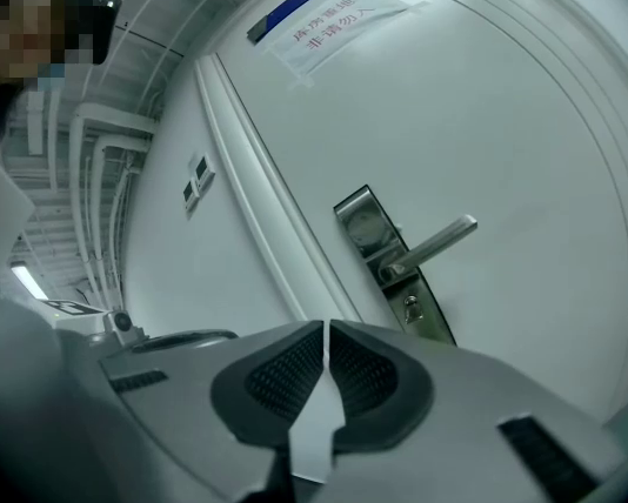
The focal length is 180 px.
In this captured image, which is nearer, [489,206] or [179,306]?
[489,206]

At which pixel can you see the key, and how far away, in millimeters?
(413,309), 252 millimeters

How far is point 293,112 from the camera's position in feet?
0.996

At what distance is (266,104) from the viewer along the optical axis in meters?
0.331

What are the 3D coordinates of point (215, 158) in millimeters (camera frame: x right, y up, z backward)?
(-289, 264, -440)

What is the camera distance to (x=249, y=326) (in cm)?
45.9

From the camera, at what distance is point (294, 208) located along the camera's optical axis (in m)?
0.337

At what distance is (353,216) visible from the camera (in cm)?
27.6

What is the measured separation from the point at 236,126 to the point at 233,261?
0.352 m

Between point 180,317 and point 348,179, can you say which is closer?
point 348,179

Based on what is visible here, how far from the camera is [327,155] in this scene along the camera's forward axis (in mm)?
288

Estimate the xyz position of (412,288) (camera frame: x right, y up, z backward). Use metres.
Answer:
(0.149, -0.059, -0.248)

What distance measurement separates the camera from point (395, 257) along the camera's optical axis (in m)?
0.251

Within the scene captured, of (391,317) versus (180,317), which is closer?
(391,317)

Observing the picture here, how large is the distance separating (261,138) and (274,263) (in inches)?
11.16

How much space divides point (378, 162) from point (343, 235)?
0.134 metres

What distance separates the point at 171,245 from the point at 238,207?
0.502m

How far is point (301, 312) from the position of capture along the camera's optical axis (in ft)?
1.101
